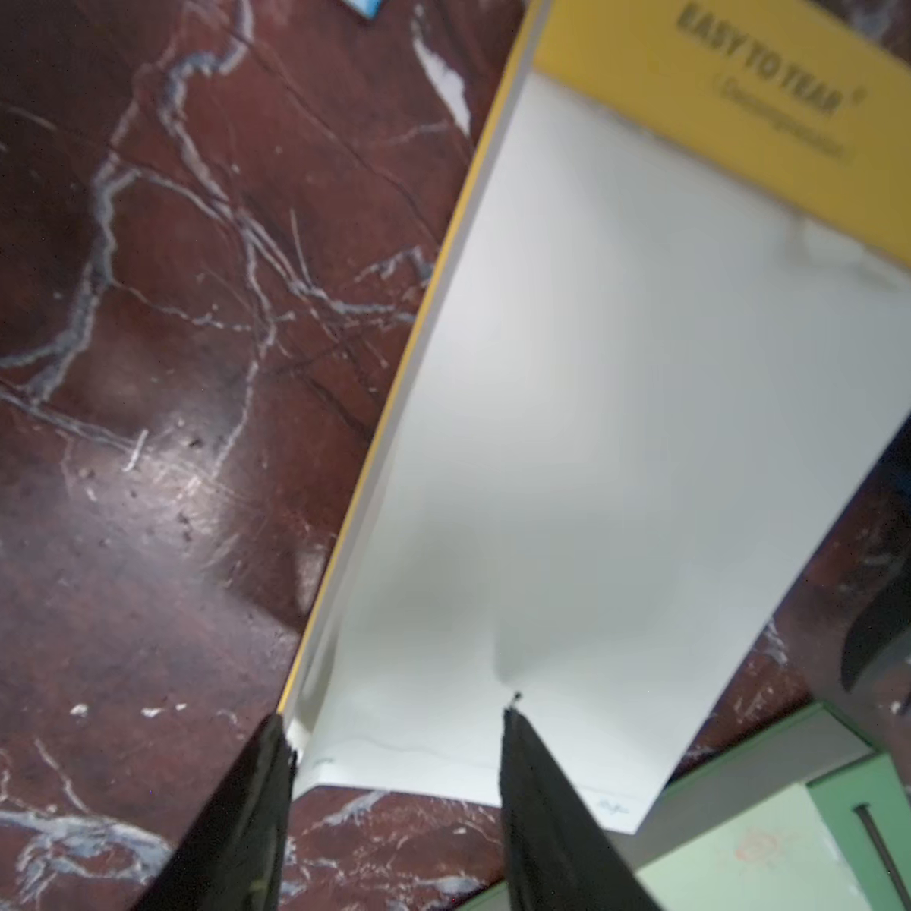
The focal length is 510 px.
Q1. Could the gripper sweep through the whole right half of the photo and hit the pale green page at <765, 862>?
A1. yes

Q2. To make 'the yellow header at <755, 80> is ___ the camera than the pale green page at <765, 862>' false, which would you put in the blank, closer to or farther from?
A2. farther from

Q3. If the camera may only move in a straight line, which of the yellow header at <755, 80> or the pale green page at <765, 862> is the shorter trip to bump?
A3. the yellow header

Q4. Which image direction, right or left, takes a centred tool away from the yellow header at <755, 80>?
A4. left

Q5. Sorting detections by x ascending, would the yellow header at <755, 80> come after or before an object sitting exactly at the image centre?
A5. after

